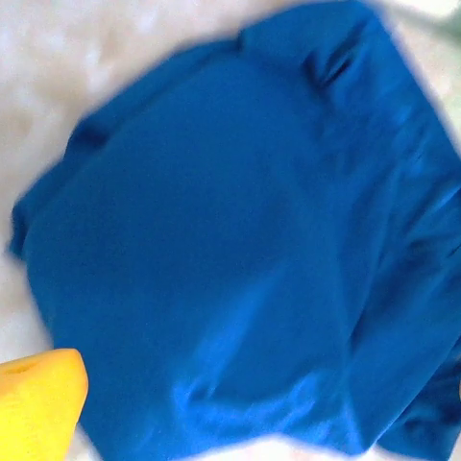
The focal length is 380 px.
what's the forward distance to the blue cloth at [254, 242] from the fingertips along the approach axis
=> 15.6 centimetres
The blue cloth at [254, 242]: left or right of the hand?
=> Left
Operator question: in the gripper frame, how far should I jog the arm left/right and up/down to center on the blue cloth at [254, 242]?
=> Left 1.3 centimetres, down 4.5 centimetres
